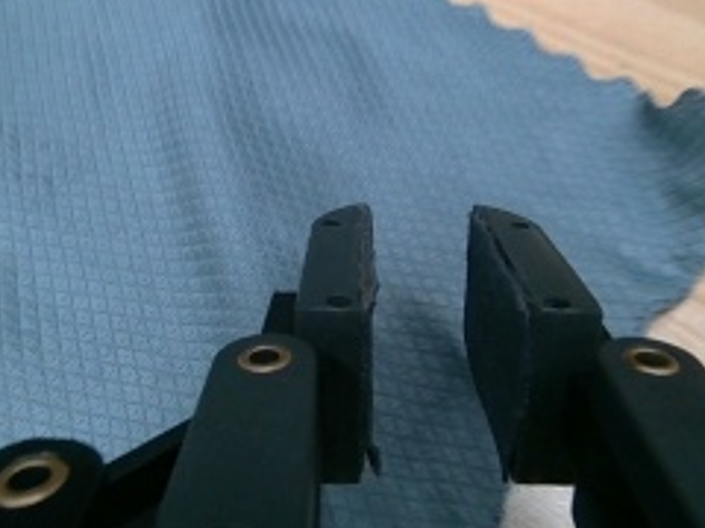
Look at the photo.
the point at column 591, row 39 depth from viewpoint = 15.5 centimeters
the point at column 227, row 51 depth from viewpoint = 15.2 centimeters
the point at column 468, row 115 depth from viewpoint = 14.3 centimeters
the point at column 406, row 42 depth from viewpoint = 15.4 centimeters
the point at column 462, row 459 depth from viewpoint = 10.7 centimeters
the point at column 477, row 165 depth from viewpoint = 13.6 centimeters
